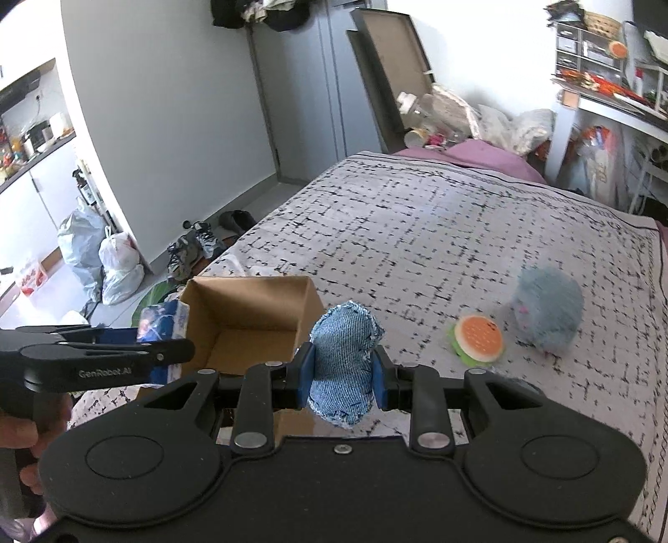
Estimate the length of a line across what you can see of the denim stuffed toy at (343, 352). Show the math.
Real size: about 5.6 cm
Opposite edges: (332, 423), (352, 301)
Apparent size = sqrt((352 - 332)^2 + (423 - 301)^2) = 124 px
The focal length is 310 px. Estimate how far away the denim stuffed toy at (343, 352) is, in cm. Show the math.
Distance from the camera = focal length * real size / apparent size = 310 * 5.6 / 124 = 14.0 cm
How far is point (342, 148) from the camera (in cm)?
142.1
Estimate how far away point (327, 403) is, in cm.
12.7
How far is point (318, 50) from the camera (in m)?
1.120
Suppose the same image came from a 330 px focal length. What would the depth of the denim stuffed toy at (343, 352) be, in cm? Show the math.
Distance from the camera = focal length * real size / apparent size = 330 * 5.6 / 124 = 14.9 cm
